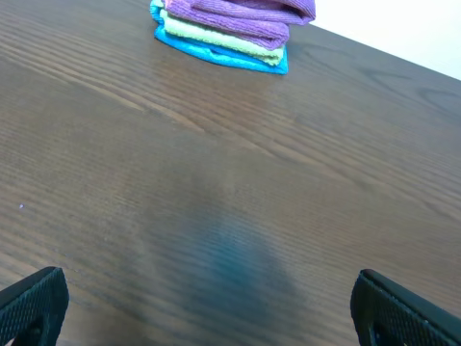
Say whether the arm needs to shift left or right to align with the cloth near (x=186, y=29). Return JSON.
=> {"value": "left"}
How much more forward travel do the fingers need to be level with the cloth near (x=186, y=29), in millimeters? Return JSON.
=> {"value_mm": 326}
